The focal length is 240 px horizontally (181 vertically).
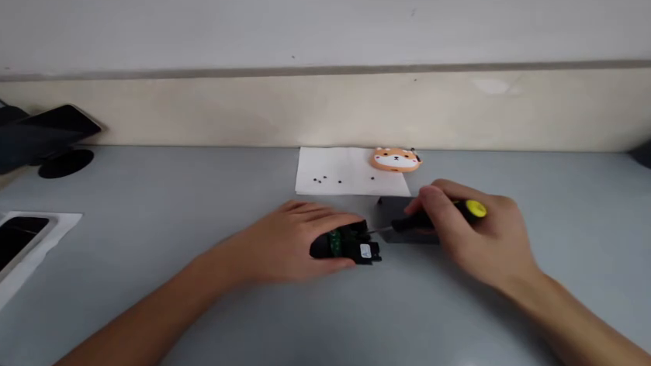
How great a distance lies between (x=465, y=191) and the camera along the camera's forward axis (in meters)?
0.222

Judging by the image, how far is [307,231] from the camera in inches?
10.44

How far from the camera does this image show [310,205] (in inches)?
12.25

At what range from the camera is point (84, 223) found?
327mm

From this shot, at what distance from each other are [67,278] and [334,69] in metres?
0.483

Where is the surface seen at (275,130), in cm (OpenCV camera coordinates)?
(-8.6, -11.6, 39.0)

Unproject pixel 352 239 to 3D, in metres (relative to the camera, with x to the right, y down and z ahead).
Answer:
(0.029, 0.089, 0.328)

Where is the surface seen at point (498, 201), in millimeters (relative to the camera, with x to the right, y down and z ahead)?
(133, 16, 220)

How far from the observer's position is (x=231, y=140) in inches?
16.19

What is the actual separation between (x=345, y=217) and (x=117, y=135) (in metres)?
0.445

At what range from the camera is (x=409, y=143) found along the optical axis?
0.424 m

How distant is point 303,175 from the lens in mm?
393

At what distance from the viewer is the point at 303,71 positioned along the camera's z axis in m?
0.290

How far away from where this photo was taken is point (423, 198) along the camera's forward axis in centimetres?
21.7

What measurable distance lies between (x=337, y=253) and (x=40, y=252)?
1.284 ft
